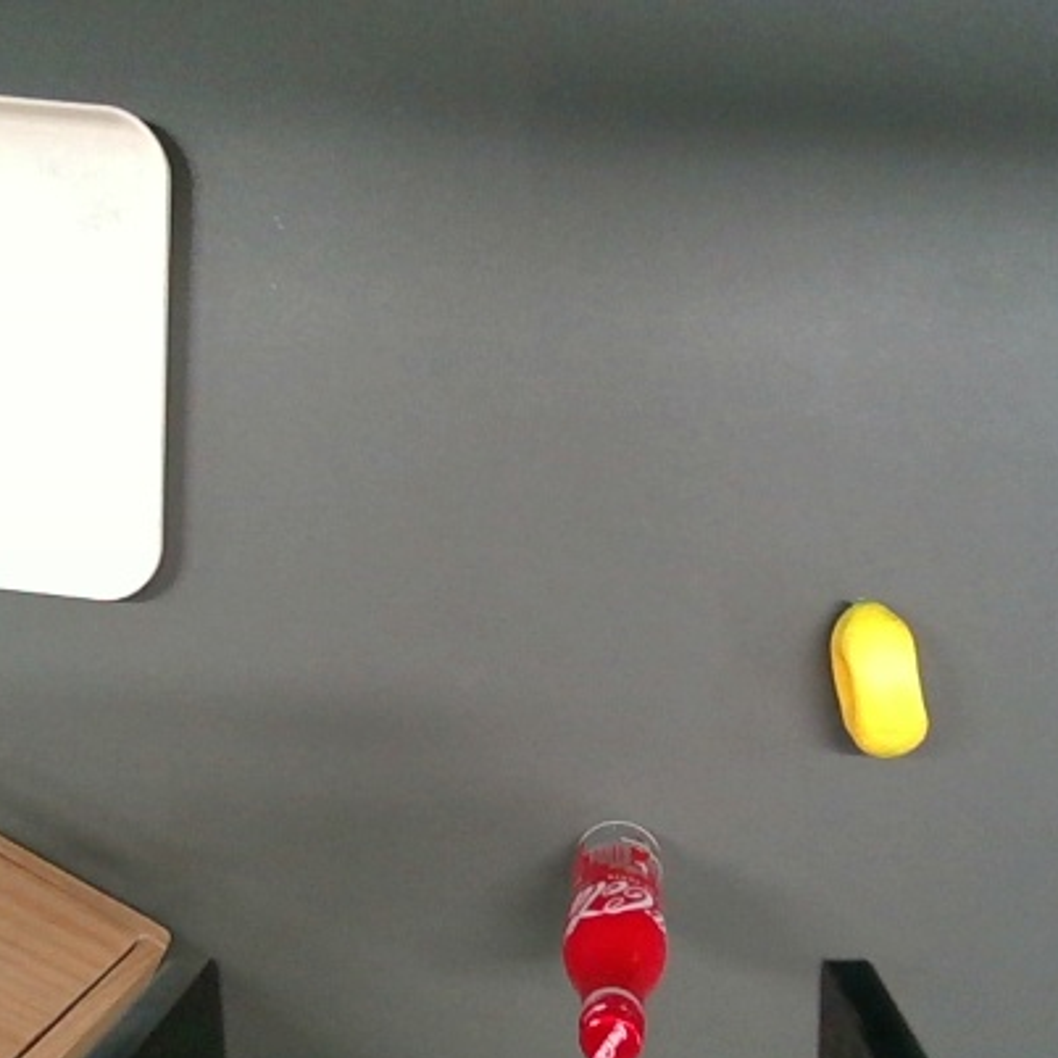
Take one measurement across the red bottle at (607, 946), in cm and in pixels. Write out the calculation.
Physical size ~ 4.8 cm
Edges: (564, 946), (664, 946)
Apparent size = 664 - 564 = 100 px
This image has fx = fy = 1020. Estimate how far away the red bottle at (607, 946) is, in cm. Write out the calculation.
Depth = focal length * physical size / apparent size = 1020 * 4.8 / 100 = 49.0 cm
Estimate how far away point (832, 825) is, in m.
0.599
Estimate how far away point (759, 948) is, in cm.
61.7
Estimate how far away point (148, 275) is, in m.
0.556
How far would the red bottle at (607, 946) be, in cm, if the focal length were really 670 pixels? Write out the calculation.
Depth = focal length * physical size / apparent size = 670 * 4.8 / 100 = 32.2 cm
